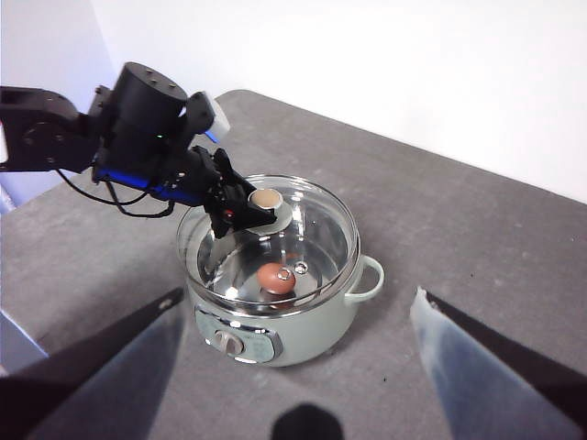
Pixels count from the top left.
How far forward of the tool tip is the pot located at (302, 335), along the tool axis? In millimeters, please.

300 millimeters

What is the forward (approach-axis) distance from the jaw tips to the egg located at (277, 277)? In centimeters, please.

39.3 centimeters

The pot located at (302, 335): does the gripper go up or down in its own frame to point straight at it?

down

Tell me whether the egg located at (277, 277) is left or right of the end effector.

left

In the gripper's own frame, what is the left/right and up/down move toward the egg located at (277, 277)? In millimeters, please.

left: 32 millimeters, down: 213 millimeters

